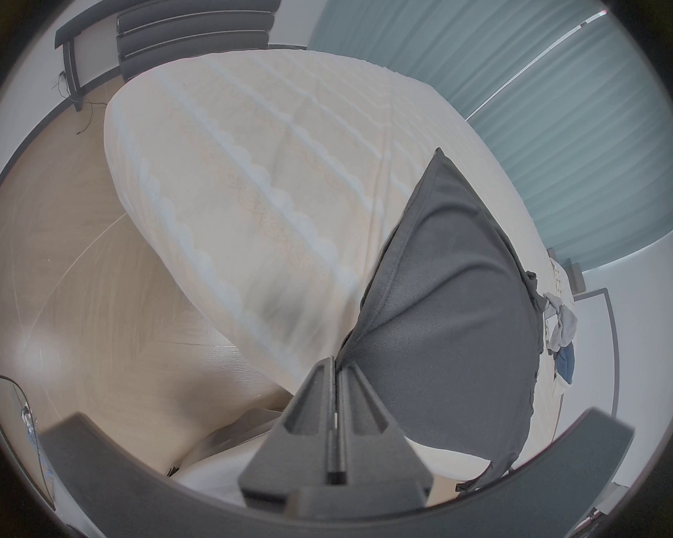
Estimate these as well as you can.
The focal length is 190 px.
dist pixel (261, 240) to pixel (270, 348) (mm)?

76 mm

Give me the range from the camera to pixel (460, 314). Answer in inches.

7.1 in

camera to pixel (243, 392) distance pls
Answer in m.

0.436 m

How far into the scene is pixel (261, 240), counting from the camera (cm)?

12.5 cm

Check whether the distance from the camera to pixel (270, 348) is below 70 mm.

Nope

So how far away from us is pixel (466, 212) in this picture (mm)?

236 mm

